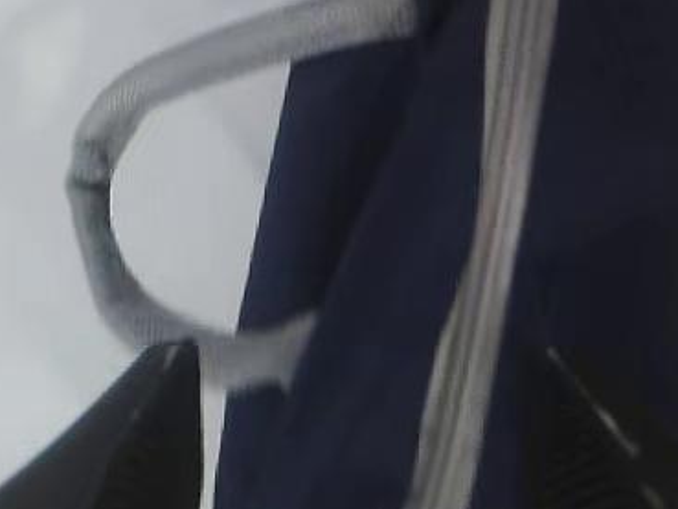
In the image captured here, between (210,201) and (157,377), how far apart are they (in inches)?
13.26

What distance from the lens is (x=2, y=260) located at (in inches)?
17.72

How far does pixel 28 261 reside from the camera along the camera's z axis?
44.8 cm

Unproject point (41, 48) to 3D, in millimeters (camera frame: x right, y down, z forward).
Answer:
(-153, -106, 460)

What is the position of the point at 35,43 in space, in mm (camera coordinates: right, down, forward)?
(-157, -109, 460)

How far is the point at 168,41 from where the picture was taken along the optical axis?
449 mm

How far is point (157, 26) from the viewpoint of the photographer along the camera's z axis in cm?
45.1

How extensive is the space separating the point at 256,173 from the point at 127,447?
1.145 ft

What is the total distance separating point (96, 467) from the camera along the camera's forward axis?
0.088 m

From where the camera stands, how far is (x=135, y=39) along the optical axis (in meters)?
0.452

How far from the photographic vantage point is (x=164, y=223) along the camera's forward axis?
439 mm

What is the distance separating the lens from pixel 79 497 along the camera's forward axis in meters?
0.083

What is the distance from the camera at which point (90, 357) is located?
1.437ft

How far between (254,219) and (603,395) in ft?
1.119

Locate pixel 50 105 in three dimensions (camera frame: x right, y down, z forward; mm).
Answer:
(-147, -76, 455)
